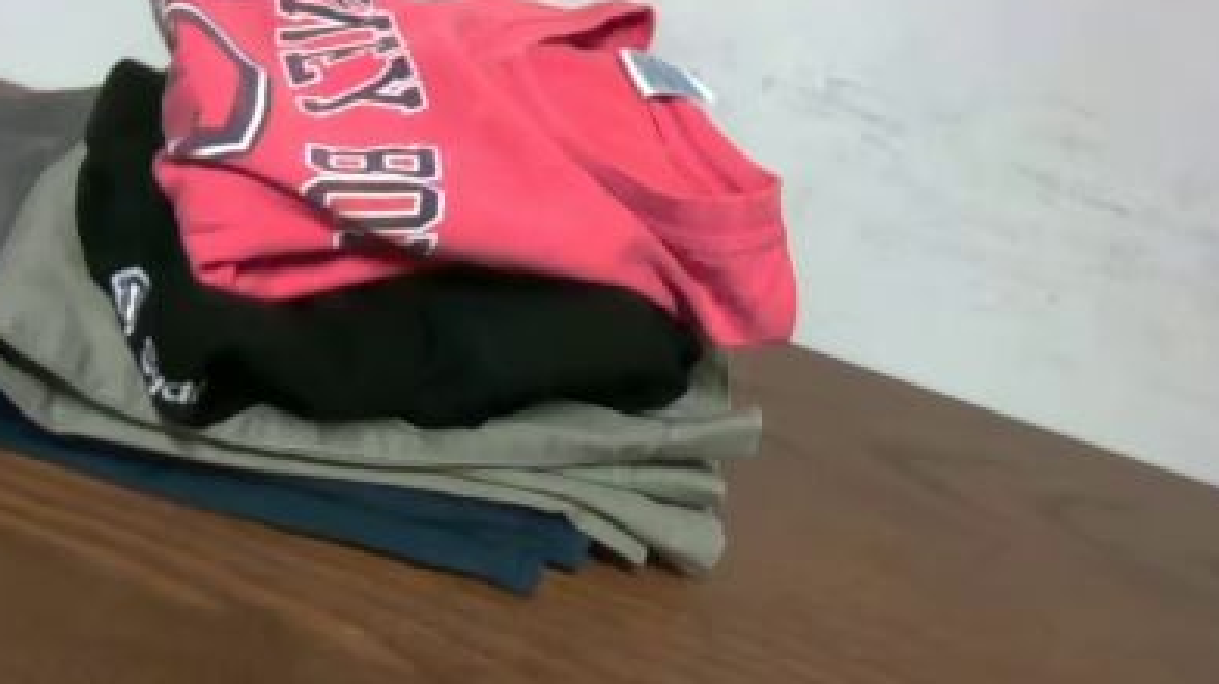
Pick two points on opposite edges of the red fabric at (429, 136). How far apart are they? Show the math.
True size ≈ 21.5 cm
Opposite edges: (165, 110), (763, 169)
Size in the image = √((763 - 165)² + (169 - 110)²) = 601 px
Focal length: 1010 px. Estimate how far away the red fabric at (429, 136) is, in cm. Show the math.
Distance = focal length · true size / size in the image = 1010 · 21.5 / 601 = 36.1 cm
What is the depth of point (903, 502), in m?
0.501
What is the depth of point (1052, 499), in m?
0.556
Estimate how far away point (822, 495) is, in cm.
48.3
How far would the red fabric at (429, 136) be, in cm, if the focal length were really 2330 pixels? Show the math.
Distance = focal length · true size / size in the image = 2330 · 21.5 / 601 = 83.4 cm
